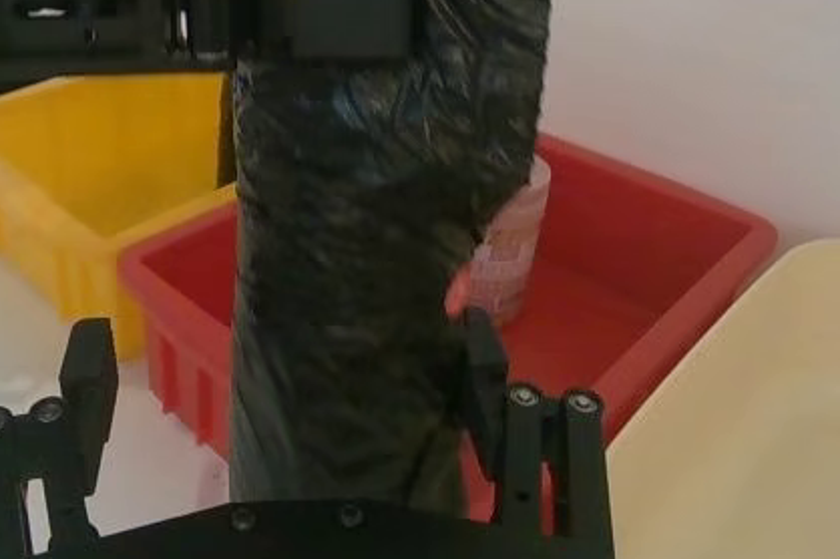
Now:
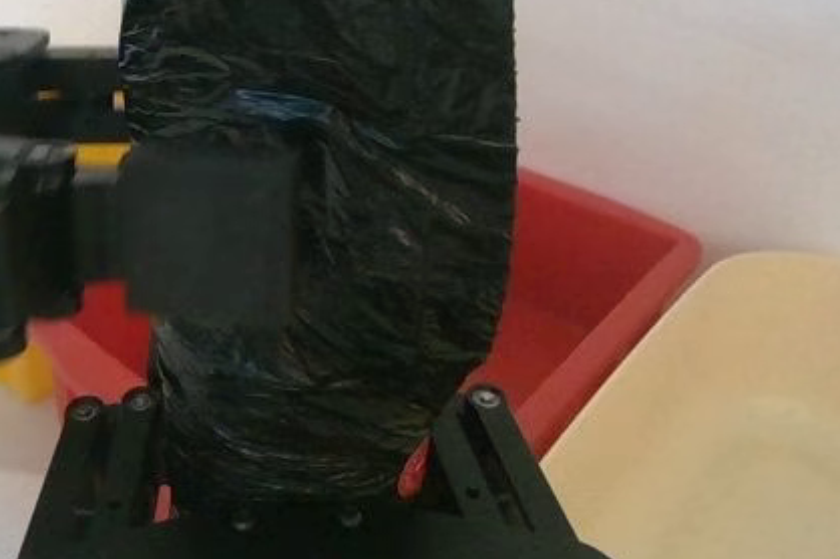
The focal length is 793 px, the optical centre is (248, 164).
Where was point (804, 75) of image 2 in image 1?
out of view
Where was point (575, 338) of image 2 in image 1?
[646, 320]
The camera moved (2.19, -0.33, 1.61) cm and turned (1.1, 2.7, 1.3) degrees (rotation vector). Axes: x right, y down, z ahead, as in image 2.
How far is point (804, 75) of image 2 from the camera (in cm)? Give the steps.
Same point in image 1: out of view, so can't triangulate
Depth by eye ~ 31.0 cm
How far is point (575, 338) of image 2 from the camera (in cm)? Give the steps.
Same point in image 1: (646, 320)
Lens distortion: small
With the camera's turn undone = (646, 320) rotated by (-1.1, -2.7, -1.3) degrees = (605, 324)
Parallax in x = 605 - 575 = 30 px
Pixels from centre = 605 - 248 = 357 px
Depth = (focal length * move right - pixels from centre * move ahead) / parallax = (793 * 2.19 - 357 * 1.61) / 30 = (1736.67 - 574.77) / 30 = 1161.9 / 30 = 38.7 cm
